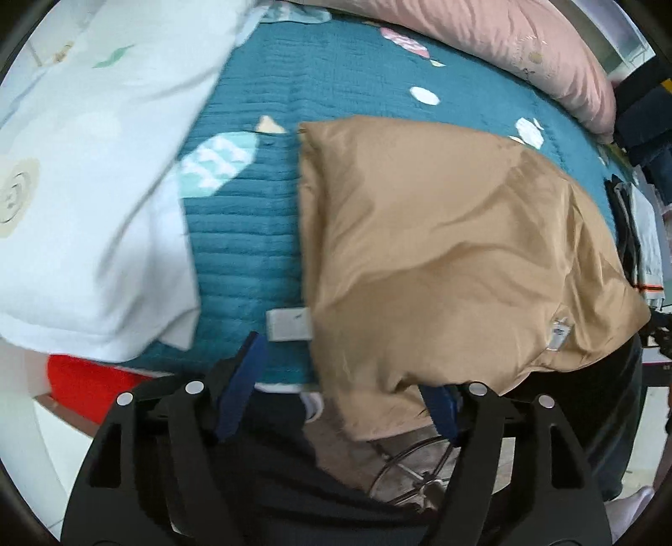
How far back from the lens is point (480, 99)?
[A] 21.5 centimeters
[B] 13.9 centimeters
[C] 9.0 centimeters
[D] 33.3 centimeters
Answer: D
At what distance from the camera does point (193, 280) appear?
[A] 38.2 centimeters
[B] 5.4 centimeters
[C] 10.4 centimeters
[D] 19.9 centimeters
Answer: D
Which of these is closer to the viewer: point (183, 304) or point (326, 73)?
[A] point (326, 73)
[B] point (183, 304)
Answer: B
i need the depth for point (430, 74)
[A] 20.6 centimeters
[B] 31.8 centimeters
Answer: B
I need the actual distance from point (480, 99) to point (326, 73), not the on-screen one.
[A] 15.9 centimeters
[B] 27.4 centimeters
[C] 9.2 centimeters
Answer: B
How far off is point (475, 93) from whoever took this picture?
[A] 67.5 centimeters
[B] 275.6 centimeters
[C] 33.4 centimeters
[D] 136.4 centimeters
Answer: C
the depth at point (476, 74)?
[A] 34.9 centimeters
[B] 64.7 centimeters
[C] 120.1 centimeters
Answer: A
